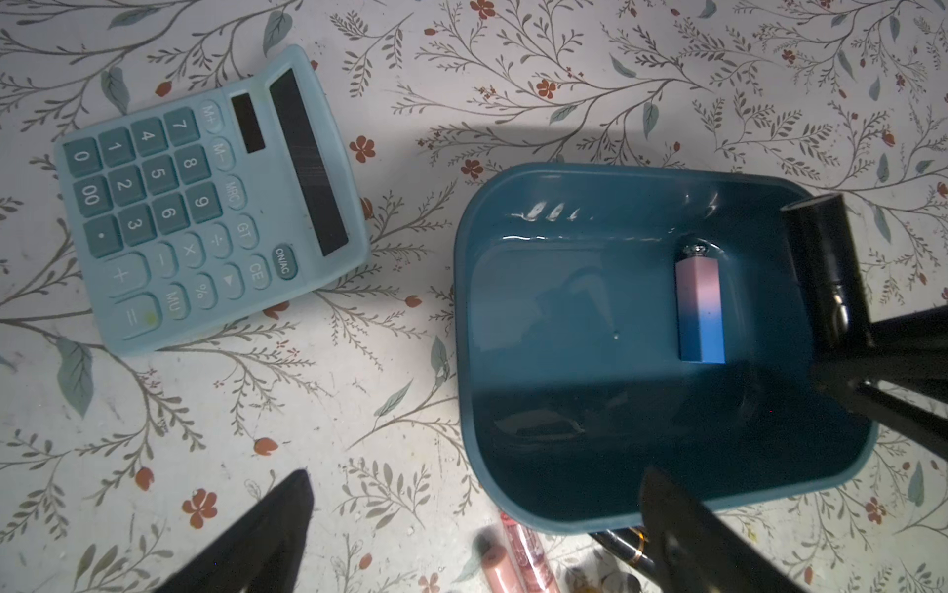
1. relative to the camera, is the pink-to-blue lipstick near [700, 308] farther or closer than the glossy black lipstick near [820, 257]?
Farther
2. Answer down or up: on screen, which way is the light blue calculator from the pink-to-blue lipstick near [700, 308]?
Up
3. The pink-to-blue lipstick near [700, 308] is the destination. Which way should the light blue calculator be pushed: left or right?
Right
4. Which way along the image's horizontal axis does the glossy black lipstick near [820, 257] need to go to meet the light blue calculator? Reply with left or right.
Left
